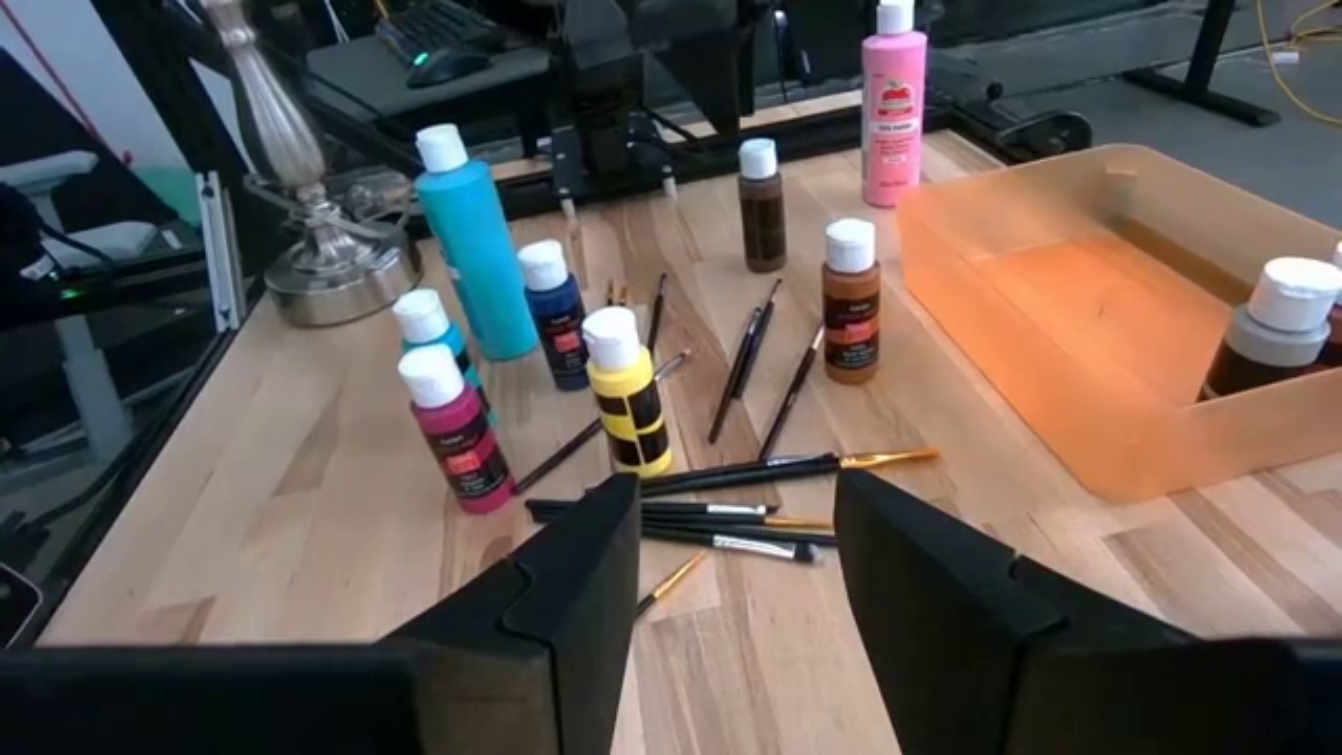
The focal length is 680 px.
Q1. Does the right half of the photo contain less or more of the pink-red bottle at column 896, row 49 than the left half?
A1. more

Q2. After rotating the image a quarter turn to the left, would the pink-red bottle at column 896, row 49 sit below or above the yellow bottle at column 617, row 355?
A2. above

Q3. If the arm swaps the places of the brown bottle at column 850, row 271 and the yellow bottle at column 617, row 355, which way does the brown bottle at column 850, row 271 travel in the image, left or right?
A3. left

